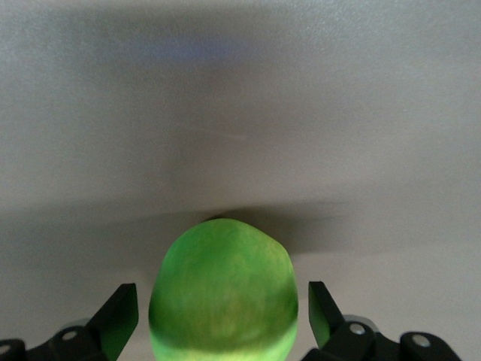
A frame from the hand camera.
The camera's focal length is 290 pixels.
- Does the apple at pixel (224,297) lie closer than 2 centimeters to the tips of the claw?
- No.
